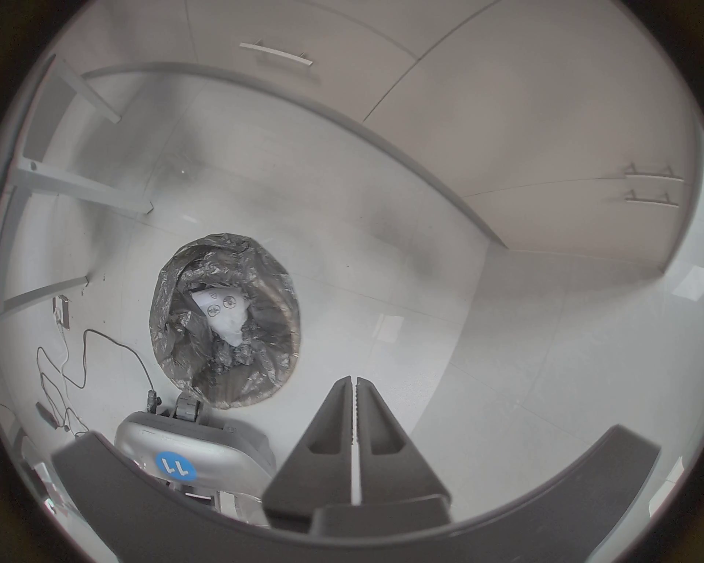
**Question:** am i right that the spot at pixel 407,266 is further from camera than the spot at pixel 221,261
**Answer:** yes

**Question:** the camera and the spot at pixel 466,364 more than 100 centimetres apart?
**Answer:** no

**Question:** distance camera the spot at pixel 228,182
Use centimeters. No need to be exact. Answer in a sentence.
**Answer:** Seen from the camera, the spot at pixel 228,182 lies at a depth of 40 centimetres.

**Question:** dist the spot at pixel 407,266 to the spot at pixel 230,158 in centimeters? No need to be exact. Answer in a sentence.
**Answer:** The segment joining the spot at pixel 407,266 and the spot at pixel 230,158 has a length of 62 centimetres.

